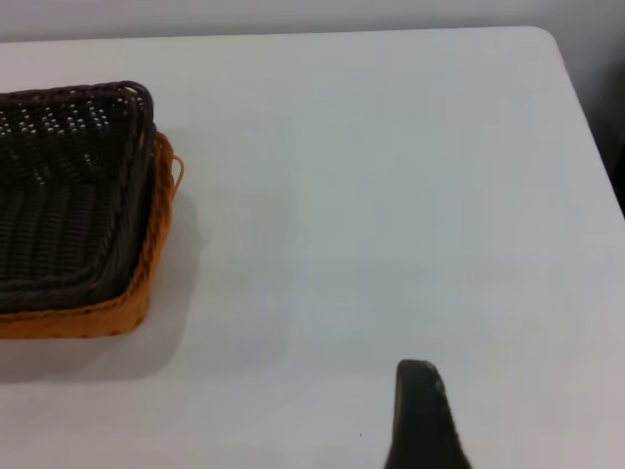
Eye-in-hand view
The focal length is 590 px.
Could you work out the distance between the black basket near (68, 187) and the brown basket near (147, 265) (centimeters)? It's about 18.1 cm.
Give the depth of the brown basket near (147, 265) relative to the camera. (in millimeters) The depth is 457 mm.
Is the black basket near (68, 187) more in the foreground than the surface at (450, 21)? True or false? true
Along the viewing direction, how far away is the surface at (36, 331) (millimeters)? I'd estimate 482 mm.
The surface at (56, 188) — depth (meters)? Its depth is about 0.582 m.
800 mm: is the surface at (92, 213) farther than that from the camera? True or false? false
